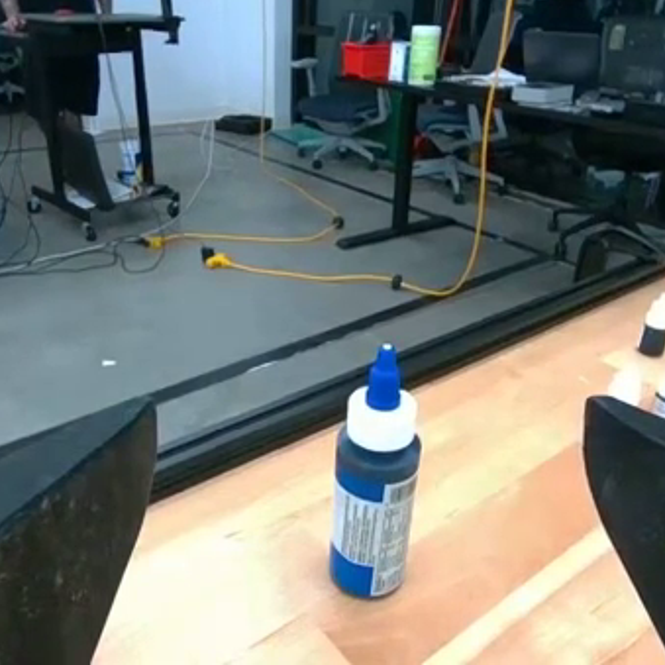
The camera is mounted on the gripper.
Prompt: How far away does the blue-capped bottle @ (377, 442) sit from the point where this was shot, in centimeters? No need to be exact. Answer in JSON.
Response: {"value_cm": 24}

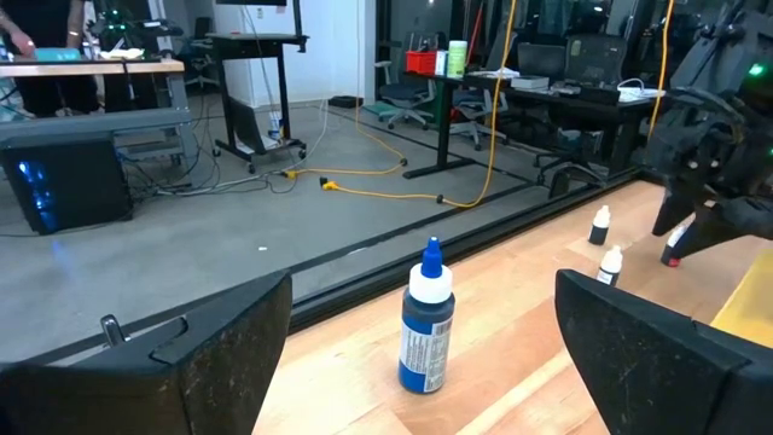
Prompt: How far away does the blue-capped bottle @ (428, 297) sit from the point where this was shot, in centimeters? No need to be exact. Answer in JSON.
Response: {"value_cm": 24}

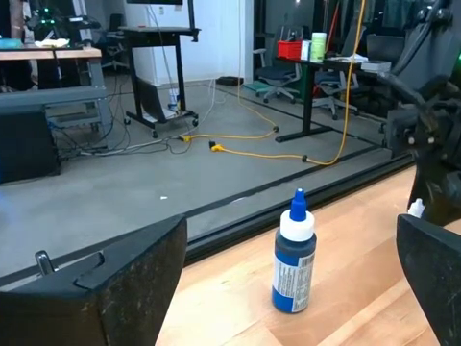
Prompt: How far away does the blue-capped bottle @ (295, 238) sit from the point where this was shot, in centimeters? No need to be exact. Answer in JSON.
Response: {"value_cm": 24}

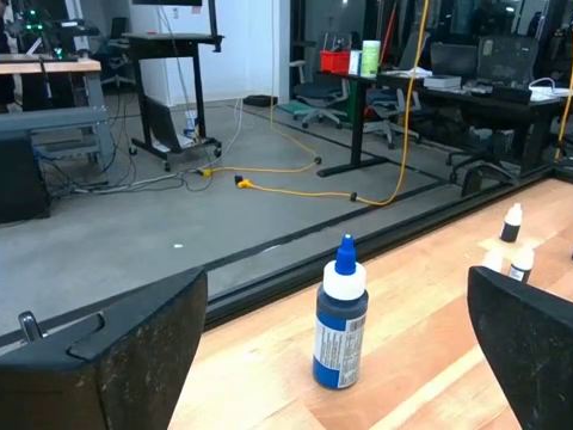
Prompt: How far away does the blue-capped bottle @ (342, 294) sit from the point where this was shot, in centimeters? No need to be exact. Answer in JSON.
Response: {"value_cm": 24}

